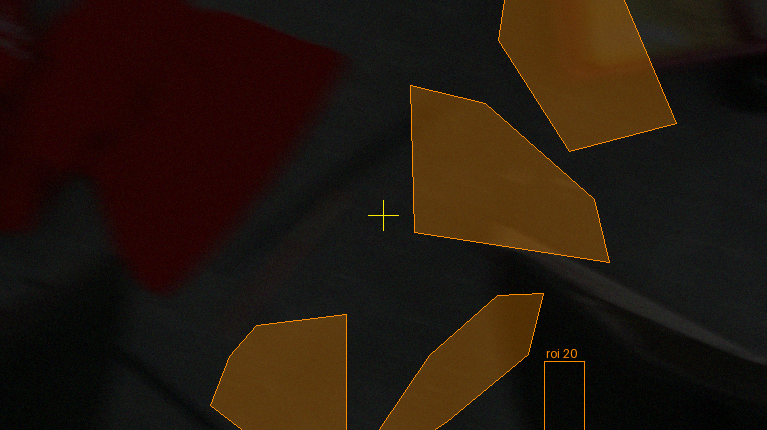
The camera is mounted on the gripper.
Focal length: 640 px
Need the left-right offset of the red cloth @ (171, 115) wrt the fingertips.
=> 83 mm to the left
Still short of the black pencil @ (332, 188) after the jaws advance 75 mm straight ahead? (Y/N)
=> Y
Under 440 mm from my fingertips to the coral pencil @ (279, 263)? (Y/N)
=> Y
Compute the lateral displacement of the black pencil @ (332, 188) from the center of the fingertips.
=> 12 mm to the right
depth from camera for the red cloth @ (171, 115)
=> Around 378 mm
